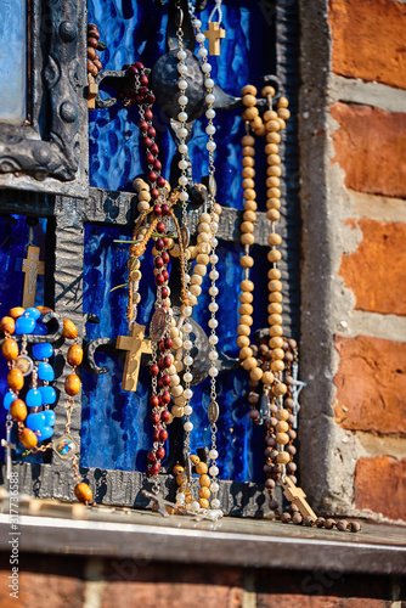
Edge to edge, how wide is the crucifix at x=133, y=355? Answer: 2.1 cm
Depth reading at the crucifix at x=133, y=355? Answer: 85.4 cm
